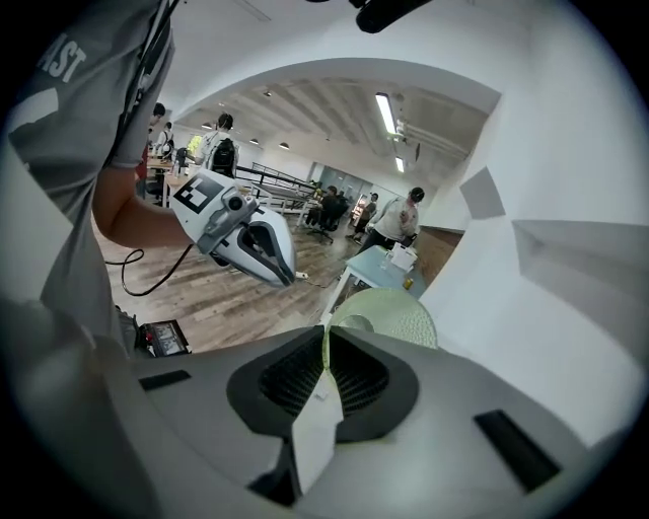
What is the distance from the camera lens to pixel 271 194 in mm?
2870

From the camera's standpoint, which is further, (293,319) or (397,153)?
(397,153)

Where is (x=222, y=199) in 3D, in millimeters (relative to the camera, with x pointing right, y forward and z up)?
(-130, 167, 73)

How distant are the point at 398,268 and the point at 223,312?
6.091ft

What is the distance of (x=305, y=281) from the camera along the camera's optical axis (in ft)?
6.86

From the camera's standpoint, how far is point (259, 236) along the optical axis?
0.644 feet

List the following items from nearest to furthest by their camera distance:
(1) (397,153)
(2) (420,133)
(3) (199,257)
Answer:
1. (3) (199,257)
2. (2) (420,133)
3. (1) (397,153)

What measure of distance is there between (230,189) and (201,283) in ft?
5.42

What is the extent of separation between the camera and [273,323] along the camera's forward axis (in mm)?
1318

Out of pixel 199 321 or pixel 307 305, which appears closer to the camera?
pixel 199 321

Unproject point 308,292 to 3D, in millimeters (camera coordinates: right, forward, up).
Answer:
(-211, 1912, -457)

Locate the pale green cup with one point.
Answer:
(390, 318)

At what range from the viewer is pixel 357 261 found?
141.7 centimetres

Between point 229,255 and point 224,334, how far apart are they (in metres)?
1.27

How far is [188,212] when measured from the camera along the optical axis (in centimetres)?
15.5

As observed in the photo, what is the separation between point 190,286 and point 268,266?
1.67 metres

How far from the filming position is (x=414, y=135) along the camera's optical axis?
2067 millimetres

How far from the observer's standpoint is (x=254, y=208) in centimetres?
19.0
